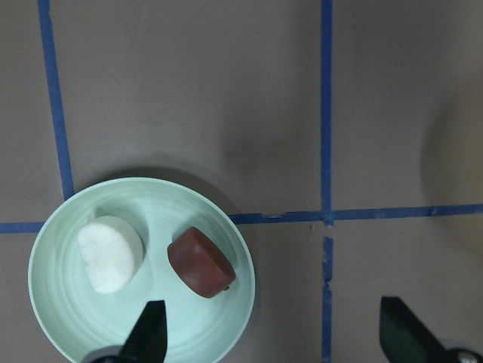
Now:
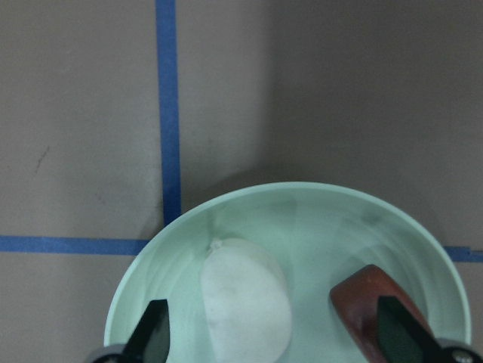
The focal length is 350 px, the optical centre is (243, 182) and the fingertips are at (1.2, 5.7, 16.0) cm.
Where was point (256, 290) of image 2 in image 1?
[109, 241]
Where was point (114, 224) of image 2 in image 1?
[34, 213]
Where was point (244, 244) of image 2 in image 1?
[109, 217]
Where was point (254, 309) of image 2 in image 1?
[108, 252]
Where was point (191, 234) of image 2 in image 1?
[78, 214]
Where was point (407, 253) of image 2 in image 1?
[215, 218]
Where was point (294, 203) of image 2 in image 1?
[139, 191]
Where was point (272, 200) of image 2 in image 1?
[124, 190]
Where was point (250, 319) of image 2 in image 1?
[106, 258]
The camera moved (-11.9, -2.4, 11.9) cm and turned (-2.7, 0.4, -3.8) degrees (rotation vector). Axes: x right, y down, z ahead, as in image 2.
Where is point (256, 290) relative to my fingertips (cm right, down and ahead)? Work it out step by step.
Same point in image 1: (109, 241)
Lens distortion: small
With the camera's turn undone = (109, 241) rotated by (2.7, -0.4, 3.8) degrees = (104, 215)
Disparity in x = 104 − 256 = -152 px
Pixels from centre = 104 − 243 = -139 px
Depth = (focal length × move right − pixels from centre × move ahead) / disparity = (350 × (-11.9) − (-139) × 11.9) / (-152) = (-4165 − (-1654.1)) / (-152) = -2510.9 / (-152) = 16.5 cm
Right of the camera = (x − centre x) × depth / focal length = (256 − 243) × 16.5 / 350 = 0.6 cm
Down from the camera = (y − centre y) × depth / focal length = (290 − 182) × 16.5 / 350 = 5.1 cm
From the fingertips = (right, down, depth) − fingertips = (0.6, 5.1, 16.5) − (1.2, 5.7, 16.0) = (-0.6, -0.6, 0.5) cm
Would the fingertips close on that exact spot? maybe
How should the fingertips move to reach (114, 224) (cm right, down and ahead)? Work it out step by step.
Same point in image 1: (34, 213)
Lens distortion: small
With the camera's turn undone = (34, 213) rotated by (2.7, -0.4, 3.8) degrees = (30, 183)
Disparity in x = 30 − 114 = -84 px
Pixels from centre = 30 − 243 = -213 px
Depth = (focal length × move right − pixels from centre × move ahead) / disparity = (350 × (-11.9) − (-213) × 11.9) / (-84) = (-4165 − (-2534.7)) / (-84) = -1630.3 / (-84) = 19.4 cm
Right of the camera = (x − centre x) × depth / focal length = (114 − 243) × 19.4 / 350 = -7.2 cm
Down from the camera = (y − centre y) × depth / focal length = (224 − 182) × 19.4 / 350 = 2.3 cm
From the fingertips = (right, down, depth) − fingertips = (-7.2, 2.3, 19.4) − (1.2, 5.7, 16.0) = (-8.4, -3.4, 3.4) cm
Would the fingertips close on that exact spot? no
